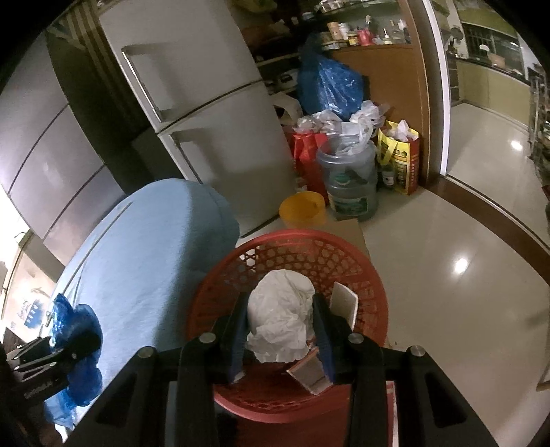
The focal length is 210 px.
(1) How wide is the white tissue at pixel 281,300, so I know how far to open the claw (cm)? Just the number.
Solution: 3.2
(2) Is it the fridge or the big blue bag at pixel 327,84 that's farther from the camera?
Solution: big blue bag
